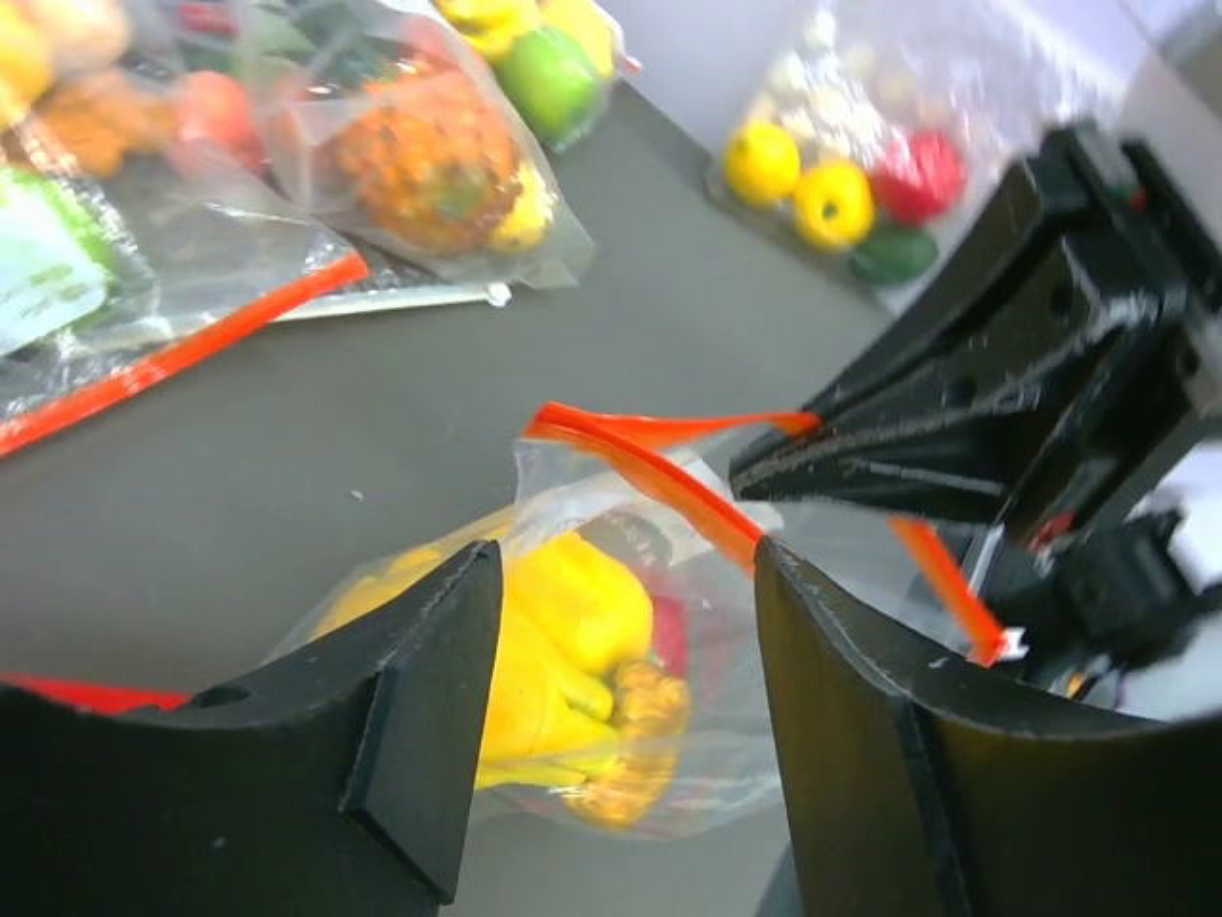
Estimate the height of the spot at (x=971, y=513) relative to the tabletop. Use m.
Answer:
0.241 m.
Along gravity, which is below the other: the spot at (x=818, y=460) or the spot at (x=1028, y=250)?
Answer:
The spot at (x=818, y=460).
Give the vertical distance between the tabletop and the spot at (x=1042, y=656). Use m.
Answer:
0.048 m.
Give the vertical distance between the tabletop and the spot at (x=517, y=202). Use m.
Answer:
0.090 m.
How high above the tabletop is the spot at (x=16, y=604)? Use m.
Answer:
0.000 m.
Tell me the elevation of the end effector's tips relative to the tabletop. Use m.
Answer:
0.256 m.
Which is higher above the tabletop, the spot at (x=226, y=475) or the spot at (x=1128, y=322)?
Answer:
The spot at (x=1128, y=322).
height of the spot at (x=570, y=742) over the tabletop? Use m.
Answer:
0.155 m.
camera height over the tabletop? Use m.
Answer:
0.379 m.
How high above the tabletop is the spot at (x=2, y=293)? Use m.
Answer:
0.055 m.
